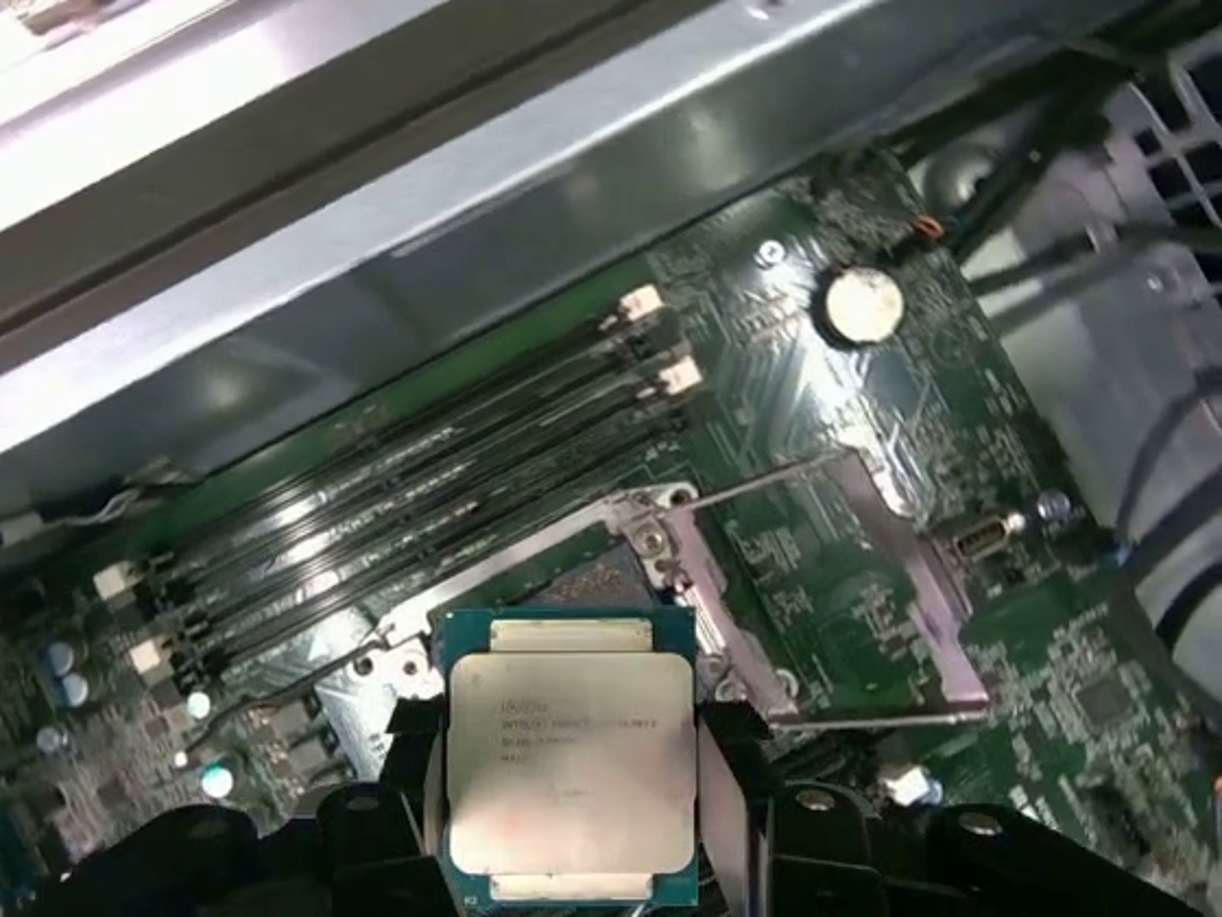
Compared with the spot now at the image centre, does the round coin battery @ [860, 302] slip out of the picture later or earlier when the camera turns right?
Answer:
Later.
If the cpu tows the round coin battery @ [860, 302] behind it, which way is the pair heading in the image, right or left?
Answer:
Left.
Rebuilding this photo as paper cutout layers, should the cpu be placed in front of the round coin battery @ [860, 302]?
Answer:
Yes.
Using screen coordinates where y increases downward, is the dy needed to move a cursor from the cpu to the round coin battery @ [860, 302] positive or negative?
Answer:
Negative.
